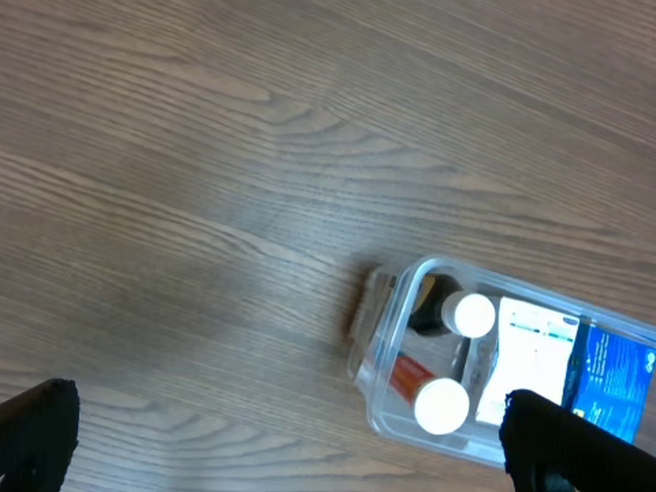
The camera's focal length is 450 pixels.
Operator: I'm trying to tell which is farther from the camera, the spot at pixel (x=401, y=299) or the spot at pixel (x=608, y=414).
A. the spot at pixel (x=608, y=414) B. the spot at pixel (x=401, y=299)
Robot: A. the spot at pixel (x=608, y=414)
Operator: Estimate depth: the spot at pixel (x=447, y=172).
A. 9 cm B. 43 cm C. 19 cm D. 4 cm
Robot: B. 43 cm
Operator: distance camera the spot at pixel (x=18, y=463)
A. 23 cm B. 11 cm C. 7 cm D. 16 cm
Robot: C. 7 cm
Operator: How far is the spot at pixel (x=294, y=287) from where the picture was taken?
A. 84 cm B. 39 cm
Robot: B. 39 cm
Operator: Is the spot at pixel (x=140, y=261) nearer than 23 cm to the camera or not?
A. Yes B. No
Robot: B. No
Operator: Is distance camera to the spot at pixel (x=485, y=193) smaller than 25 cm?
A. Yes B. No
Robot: B. No
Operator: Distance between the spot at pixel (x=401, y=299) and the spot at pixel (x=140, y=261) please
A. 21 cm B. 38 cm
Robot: A. 21 cm
